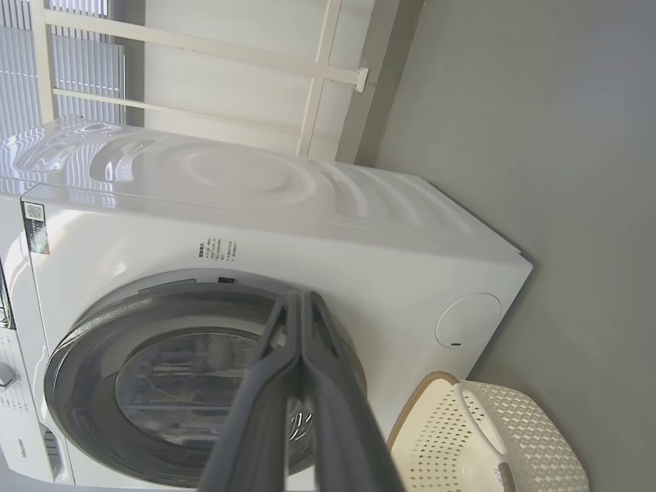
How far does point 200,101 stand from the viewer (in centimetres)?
101.7

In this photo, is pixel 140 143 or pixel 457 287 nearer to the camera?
pixel 457 287

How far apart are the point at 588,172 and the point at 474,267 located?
18.1 cm

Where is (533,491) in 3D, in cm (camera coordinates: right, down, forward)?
(21.4, 25.6, 39.5)

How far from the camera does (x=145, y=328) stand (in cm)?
42.1

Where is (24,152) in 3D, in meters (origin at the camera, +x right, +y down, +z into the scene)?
(-0.420, -0.130, 0.453)

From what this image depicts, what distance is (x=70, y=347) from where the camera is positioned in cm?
39.9

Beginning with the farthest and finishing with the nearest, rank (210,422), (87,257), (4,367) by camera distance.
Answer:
(210,422) → (4,367) → (87,257)

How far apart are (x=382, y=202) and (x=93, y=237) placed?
0.43 meters

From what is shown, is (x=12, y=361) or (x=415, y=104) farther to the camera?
(x=415, y=104)

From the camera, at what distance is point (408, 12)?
0.92 metres

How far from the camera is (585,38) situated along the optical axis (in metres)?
0.50

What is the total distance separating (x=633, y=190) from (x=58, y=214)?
25.01 inches

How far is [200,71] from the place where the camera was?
38.65 inches

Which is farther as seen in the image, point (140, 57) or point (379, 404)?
point (140, 57)

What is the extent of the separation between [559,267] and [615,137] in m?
0.17

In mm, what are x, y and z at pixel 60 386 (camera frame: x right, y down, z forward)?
(-338, 179, 423)

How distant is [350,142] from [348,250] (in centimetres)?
71.8

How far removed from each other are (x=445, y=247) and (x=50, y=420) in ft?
2.10

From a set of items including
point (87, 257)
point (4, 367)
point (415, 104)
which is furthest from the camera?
point (415, 104)

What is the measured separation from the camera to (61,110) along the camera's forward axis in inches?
37.36

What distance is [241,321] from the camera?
17.29 inches

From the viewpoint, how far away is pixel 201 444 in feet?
1.99
